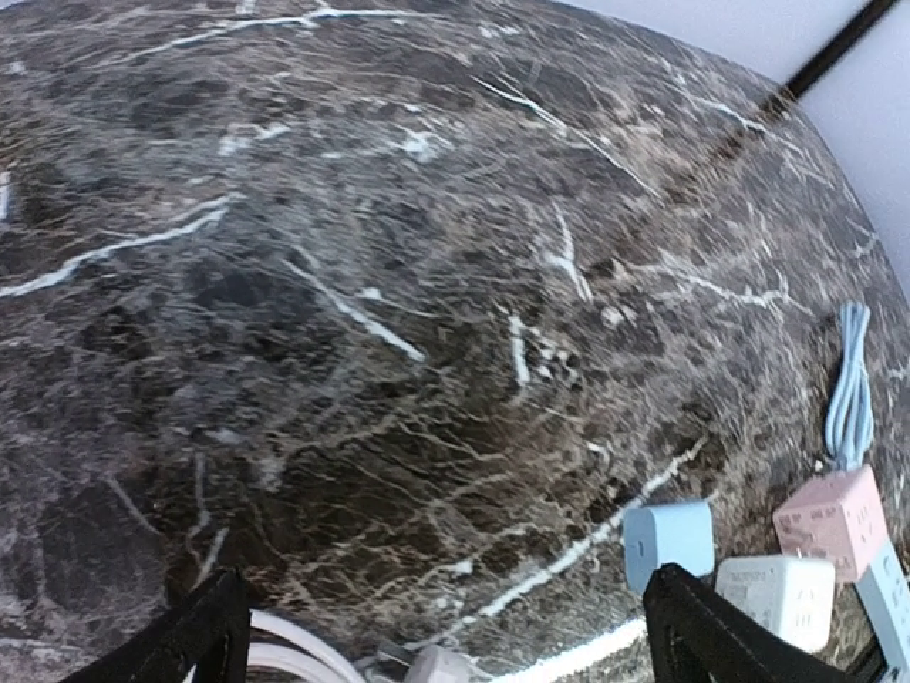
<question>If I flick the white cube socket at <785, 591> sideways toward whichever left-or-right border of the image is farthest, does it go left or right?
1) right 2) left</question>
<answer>2) left</answer>
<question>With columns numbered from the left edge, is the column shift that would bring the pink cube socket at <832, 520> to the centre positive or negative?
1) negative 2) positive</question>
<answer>1) negative</answer>
